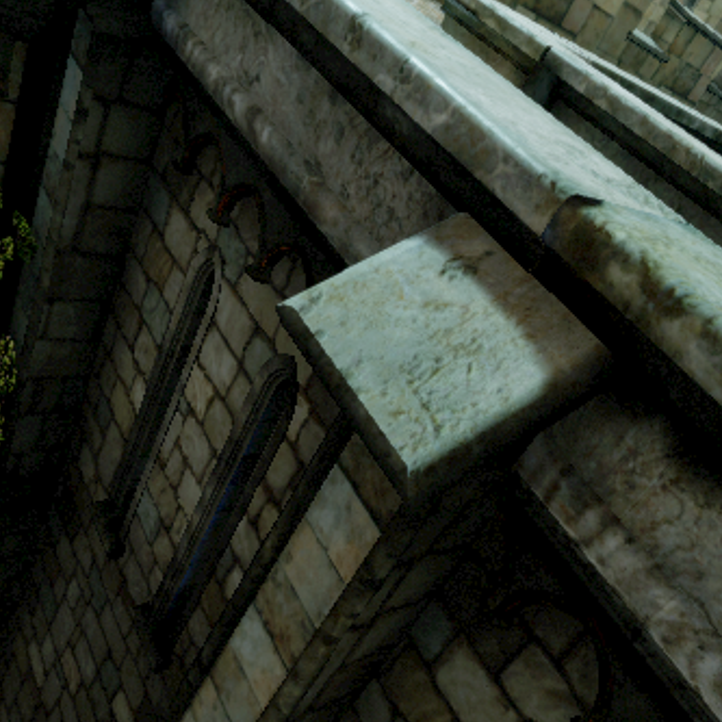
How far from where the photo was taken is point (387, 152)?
271 cm

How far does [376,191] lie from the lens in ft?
9.08

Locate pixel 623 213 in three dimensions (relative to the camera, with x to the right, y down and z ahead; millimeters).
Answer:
(793, -440, 2011)

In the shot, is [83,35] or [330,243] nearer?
[330,243]

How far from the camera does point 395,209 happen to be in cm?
268

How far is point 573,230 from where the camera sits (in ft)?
6.24

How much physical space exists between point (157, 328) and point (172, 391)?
1.44 feet

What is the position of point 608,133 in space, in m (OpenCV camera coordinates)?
(1.99, -1.81, 5.38)

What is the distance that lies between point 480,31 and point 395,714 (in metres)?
5.74

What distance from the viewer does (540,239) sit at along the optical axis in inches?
85.0

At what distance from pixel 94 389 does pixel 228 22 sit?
318cm

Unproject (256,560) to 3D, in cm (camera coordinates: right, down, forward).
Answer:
(-42, 85, 300)

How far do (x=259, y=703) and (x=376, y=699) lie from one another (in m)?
0.53

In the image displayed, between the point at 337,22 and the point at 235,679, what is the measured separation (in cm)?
284

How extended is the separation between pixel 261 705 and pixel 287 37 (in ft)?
9.45

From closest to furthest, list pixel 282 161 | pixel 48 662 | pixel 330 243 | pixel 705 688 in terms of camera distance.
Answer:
1. pixel 705 688
2. pixel 330 243
3. pixel 282 161
4. pixel 48 662

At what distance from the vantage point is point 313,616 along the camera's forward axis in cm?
275

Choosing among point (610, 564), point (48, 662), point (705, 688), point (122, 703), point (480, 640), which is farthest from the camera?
point (48, 662)

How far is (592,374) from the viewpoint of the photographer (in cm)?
186

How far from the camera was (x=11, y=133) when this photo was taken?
18.0 feet

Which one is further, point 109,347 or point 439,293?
point 109,347

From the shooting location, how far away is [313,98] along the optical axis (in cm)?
307

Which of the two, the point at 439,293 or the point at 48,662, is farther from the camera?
the point at 48,662
